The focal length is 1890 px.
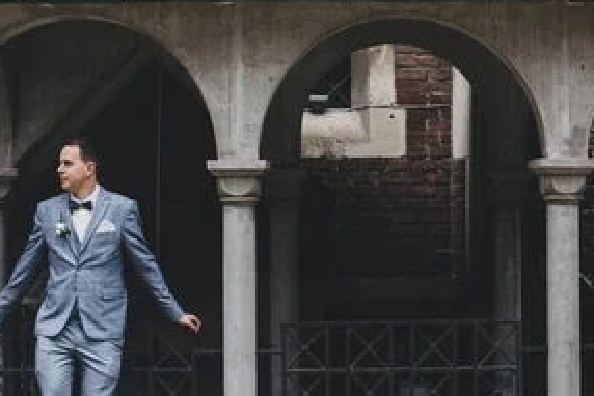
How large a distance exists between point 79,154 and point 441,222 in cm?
415

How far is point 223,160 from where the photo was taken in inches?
412

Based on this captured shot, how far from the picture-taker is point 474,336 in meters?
10.5

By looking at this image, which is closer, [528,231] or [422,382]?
[422,382]

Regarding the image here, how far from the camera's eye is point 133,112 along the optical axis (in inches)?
550

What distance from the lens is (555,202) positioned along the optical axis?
1058cm

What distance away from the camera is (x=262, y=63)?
1048 cm

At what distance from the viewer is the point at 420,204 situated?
45.5 feet

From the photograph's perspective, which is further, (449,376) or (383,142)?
(383,142)

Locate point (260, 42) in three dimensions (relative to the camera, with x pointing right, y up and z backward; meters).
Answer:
(-0.20, 0.86, -10.47)

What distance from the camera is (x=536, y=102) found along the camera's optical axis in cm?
1052

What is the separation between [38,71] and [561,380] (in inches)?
170

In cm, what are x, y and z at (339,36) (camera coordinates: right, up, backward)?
(28, 107, -1248)

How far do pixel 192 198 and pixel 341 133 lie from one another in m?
1.21

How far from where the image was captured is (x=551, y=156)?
414 inches

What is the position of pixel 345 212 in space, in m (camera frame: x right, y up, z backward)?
(0.36, -0.11, -13.93)

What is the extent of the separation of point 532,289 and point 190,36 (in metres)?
4.60

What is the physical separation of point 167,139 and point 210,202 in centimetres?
56

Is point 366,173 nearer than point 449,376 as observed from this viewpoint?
No

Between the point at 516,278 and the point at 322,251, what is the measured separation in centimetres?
170

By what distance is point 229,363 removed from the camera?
10.4 metres
